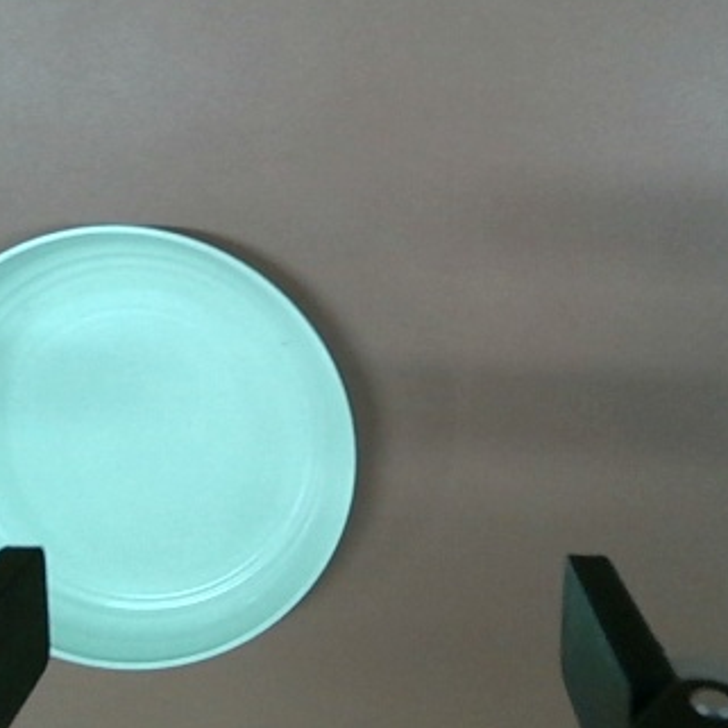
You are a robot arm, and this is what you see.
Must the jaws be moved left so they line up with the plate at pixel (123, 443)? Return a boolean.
true
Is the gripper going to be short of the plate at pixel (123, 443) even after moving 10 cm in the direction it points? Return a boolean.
true
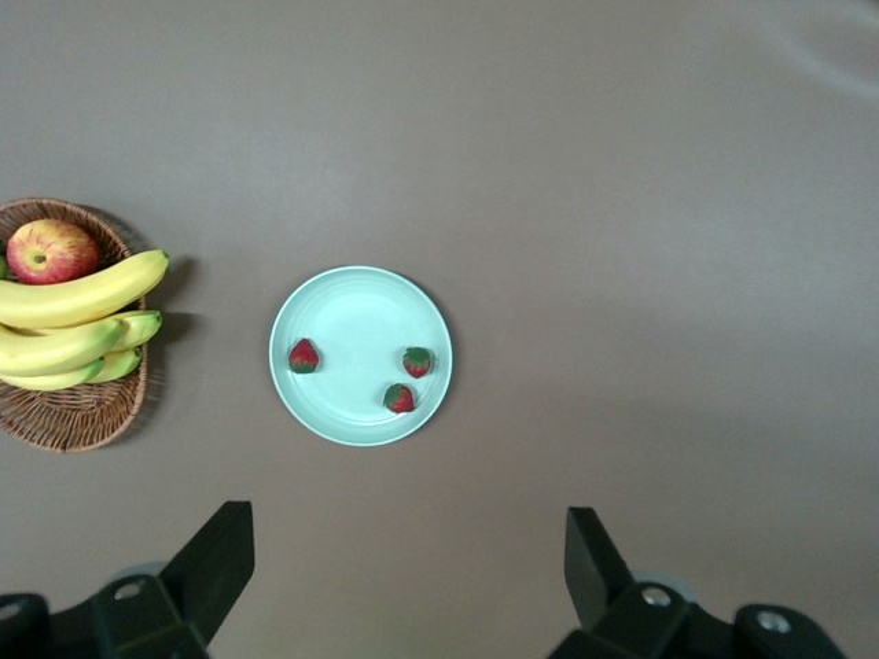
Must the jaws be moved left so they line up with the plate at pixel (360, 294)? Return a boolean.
true
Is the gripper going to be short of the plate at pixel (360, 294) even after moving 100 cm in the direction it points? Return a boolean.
false
